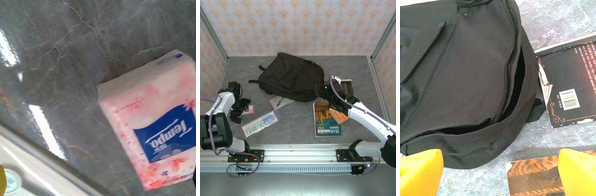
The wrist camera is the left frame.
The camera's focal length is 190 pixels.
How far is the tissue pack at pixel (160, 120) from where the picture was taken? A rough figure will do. about 102 millimeters
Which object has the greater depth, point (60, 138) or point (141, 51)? point (60, 138)
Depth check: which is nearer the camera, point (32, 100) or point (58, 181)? point (32, 100)
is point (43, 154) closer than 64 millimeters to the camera no
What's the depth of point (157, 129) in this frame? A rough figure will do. about 104 millimeters
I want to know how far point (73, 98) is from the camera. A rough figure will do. about 128 millimeters
